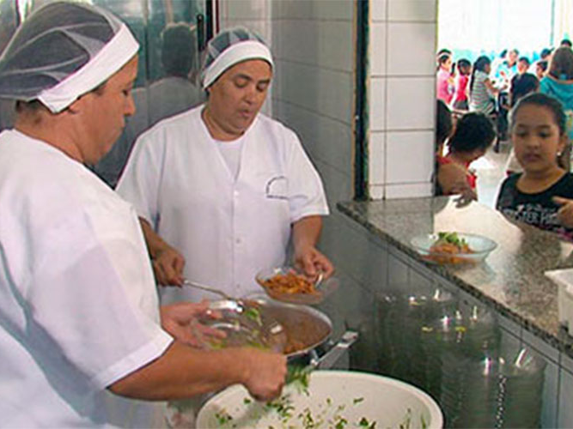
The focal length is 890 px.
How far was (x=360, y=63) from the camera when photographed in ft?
8.24

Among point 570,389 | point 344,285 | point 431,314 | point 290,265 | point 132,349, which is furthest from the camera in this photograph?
point 344,285

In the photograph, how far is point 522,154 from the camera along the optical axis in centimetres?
203

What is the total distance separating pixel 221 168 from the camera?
2.33 m

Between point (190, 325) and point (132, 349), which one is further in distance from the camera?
point (190, 325)

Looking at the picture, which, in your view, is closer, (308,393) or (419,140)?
(308,393)

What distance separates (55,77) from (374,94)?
1393 mm

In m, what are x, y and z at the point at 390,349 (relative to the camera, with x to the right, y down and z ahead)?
(0.23, 0.31, 2.01)

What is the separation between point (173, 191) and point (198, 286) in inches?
16.1

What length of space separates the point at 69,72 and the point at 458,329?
97cm

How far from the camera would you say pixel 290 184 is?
2.39 meters

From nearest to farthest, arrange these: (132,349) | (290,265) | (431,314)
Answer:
(132,349), (431,314), (290,265)

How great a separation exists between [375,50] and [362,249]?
0.59 m

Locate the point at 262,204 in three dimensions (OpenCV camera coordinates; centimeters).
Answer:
(-6, -3, 235)

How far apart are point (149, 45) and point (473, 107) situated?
1.63 m

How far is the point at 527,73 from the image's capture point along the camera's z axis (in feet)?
6.46

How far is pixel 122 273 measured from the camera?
1.22 m

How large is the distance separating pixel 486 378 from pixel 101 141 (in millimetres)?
841

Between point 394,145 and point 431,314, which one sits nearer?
point 431,314

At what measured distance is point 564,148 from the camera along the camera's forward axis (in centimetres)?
190

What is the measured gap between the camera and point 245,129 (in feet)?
7.68

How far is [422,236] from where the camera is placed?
7.04ft

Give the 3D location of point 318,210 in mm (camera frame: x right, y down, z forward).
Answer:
(85, -10, 2390)
